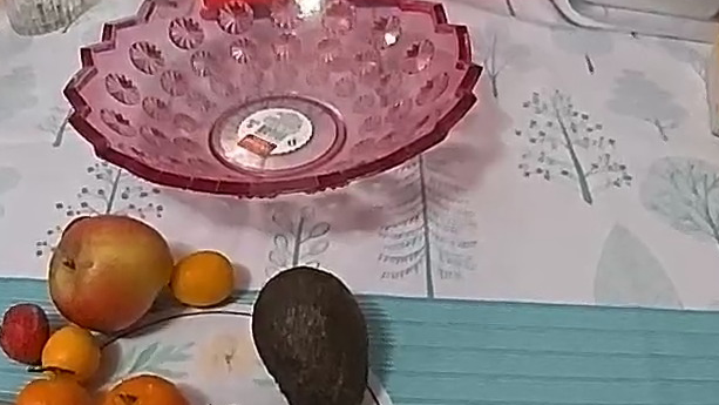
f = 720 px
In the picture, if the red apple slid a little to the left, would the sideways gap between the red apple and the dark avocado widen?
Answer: yes
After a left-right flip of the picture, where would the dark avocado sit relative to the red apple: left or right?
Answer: left
